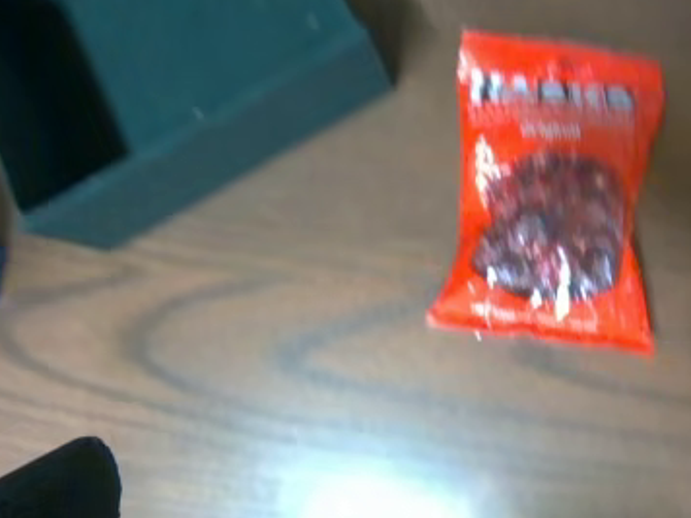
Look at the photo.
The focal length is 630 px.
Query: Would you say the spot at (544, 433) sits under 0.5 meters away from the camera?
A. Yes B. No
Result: A
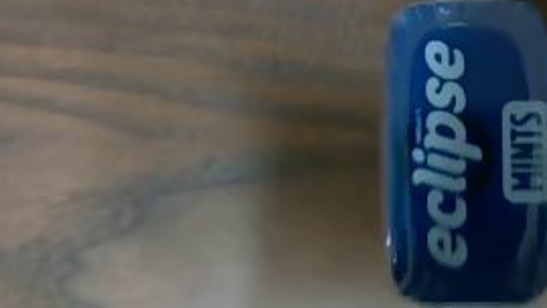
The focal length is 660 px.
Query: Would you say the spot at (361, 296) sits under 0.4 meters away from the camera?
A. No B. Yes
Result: B
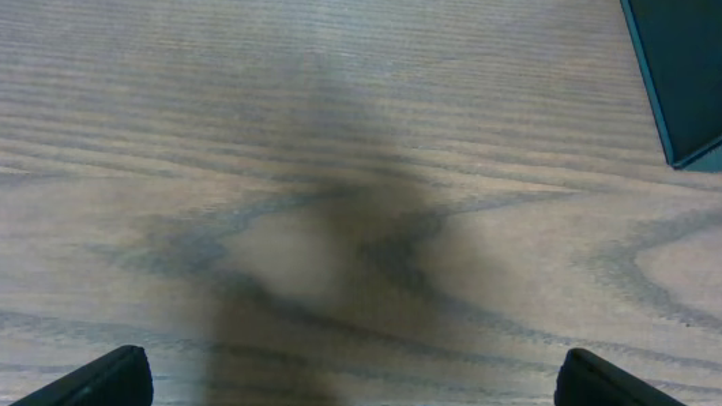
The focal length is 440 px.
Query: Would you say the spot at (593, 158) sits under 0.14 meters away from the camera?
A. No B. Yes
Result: A
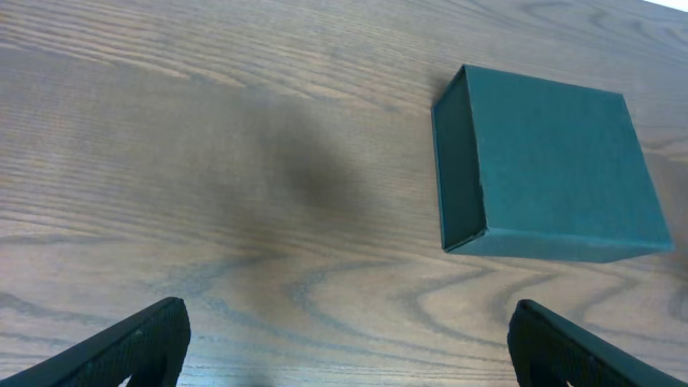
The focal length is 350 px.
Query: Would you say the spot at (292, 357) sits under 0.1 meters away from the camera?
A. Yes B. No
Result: B
